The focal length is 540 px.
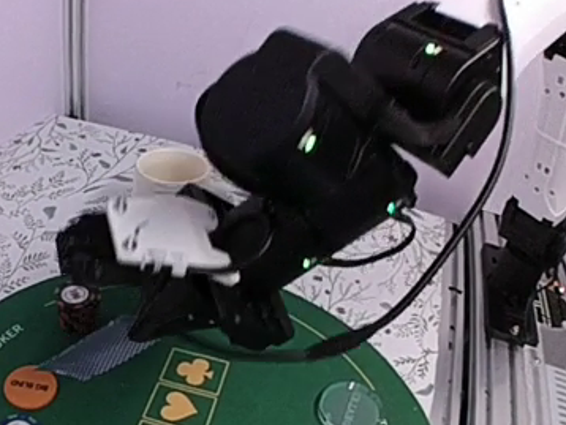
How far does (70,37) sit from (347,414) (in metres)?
0.790

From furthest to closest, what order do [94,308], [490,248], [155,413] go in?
[490,248] > [94,308] > [155,413]

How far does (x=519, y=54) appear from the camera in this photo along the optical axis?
1.012 ft

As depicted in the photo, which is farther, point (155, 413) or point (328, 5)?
point (328, 5)

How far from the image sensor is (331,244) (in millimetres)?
294

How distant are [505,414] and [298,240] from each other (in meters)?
0.348

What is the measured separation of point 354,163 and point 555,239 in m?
0.446

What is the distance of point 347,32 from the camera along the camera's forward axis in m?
0.781

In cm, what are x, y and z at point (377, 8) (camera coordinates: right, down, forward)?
(14.2, -29.9, 75.0)

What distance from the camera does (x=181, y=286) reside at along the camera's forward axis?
299mm

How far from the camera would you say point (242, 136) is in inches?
9.05

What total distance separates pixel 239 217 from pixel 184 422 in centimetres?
22.2

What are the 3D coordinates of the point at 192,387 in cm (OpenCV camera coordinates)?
(-7.9, 15.6, 45.7)

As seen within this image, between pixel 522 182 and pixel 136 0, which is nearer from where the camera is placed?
pixel 522 182

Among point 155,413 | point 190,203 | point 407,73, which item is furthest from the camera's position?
point 155,413

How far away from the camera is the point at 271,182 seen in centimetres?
23.3

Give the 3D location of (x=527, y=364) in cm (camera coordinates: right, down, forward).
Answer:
(28.2, 16.6, 55.6)

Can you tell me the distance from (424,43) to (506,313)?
441 mm

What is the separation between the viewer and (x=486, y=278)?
0.676m

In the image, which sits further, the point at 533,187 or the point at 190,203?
the point at 533,187

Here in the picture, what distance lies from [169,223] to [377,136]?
114mm

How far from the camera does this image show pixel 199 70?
0.877m

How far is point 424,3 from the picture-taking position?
311 millimetres
